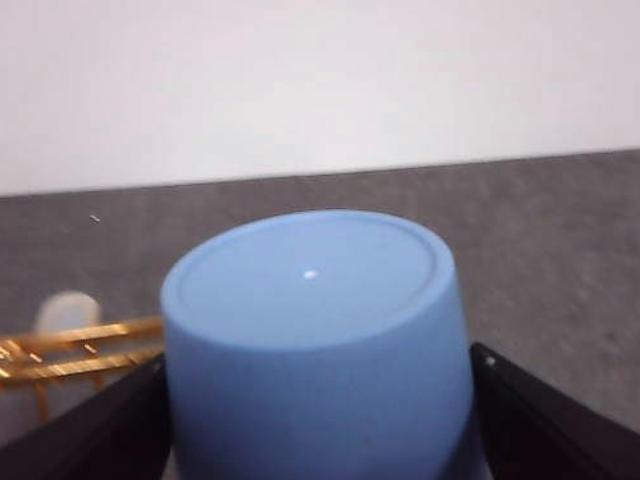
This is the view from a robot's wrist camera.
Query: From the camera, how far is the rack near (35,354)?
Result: The z-distance from the camera to the rack near (35,354) is 6.9 in.
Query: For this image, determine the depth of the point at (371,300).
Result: From where the picture was taken, the point at (371,300) is about 3.9 in away.
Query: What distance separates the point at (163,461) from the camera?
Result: The z-distance from the camera to the point at (163,461) is 4.7 in.
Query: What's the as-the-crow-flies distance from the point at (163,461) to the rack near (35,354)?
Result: The vector from the point at (163,461) to the rack near (35,354) has a length of 3.1 in.
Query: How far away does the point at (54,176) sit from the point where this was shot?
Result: In this image, the depth of the point at (54,176) is roughly 23.5 in.
